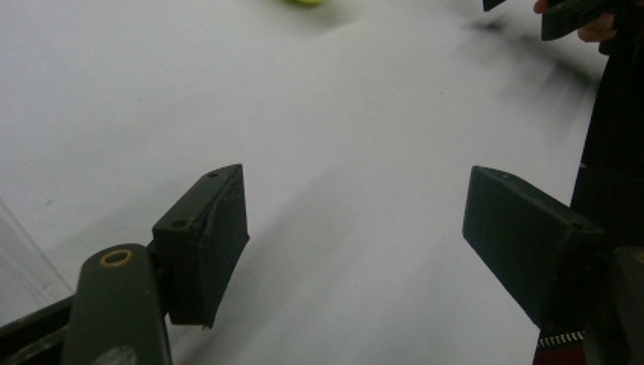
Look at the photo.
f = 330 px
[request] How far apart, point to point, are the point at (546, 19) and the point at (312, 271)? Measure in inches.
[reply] 9.8 in.
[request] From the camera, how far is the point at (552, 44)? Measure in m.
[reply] 0.357 m.
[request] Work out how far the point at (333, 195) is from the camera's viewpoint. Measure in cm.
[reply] 16.0 cm.
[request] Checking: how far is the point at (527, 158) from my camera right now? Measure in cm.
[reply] 23.1 cm.
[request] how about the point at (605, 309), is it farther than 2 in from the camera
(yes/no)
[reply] Yes.
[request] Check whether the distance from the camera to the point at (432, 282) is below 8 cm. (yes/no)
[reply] No.
